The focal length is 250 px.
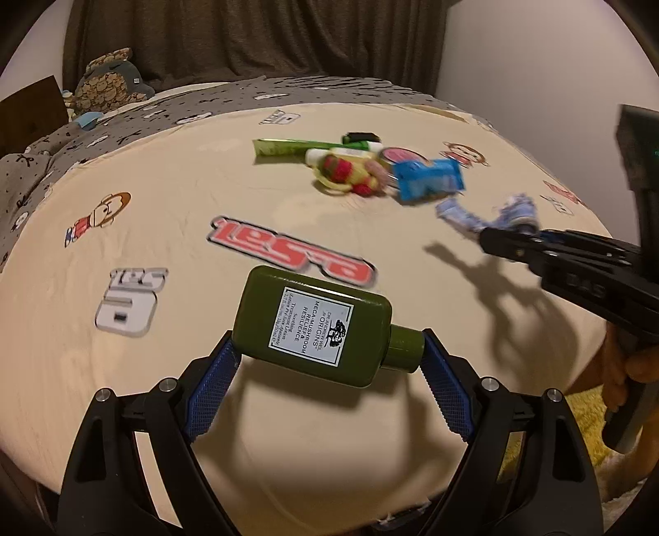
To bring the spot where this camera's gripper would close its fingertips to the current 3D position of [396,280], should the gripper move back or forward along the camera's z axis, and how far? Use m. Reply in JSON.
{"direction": "forward", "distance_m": 0.049}

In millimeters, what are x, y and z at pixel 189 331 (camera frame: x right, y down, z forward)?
(-89, 41, 140)

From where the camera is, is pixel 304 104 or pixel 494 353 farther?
pixel 304 104

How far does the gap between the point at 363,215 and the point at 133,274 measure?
21.3 centimetres

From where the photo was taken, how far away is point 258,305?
0.331 feet

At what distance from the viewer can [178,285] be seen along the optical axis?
163mm

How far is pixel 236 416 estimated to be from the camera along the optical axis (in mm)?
111

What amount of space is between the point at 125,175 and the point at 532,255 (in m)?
0.499

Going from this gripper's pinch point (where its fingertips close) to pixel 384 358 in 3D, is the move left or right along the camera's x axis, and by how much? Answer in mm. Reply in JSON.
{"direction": "right", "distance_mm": 23}

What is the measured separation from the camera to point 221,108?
1.655 feet

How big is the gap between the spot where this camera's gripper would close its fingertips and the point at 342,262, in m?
0.070

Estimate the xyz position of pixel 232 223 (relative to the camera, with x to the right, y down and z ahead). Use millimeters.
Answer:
(-86, -38, 212)

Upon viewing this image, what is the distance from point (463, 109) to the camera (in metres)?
1.367

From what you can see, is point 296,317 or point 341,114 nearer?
point 296,317

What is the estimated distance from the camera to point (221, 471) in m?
0.089

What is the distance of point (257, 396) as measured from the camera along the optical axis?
120 millimetres

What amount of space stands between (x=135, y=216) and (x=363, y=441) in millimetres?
301

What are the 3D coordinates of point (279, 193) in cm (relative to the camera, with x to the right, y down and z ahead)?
(-5.1, -7.3, 24.7)

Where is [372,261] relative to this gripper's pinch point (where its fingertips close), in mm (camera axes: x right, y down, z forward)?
(33, -38, 61)

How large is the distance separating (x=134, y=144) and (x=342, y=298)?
1.869ft

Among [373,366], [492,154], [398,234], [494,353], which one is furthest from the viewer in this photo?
[492,154]

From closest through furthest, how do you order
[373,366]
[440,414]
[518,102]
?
1. [373,366]
2. [440,414]
3. [518,102]

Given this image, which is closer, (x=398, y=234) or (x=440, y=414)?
(x=440, y=414)

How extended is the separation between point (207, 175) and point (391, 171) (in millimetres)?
219

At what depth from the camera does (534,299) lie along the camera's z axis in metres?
0.173

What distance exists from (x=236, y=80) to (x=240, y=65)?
0.102 meters

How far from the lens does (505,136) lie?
113.9cm
